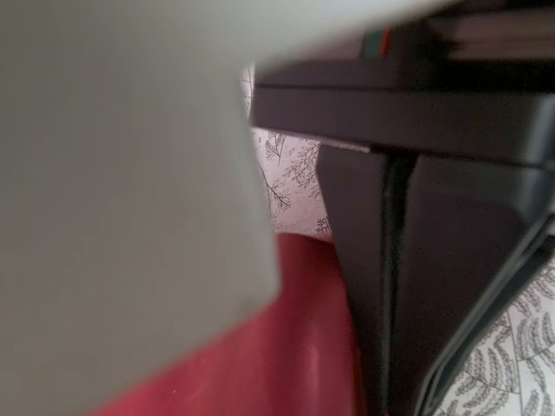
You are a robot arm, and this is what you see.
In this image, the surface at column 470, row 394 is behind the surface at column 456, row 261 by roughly 2.6 in.
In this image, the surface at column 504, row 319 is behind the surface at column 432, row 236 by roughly 2.8 in.
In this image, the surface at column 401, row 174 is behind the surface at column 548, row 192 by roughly 0.8 in.
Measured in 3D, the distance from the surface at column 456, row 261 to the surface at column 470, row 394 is 3.9 in.
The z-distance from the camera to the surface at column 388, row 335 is 3.1 in.
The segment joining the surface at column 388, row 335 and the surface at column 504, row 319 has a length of 3.5 in.
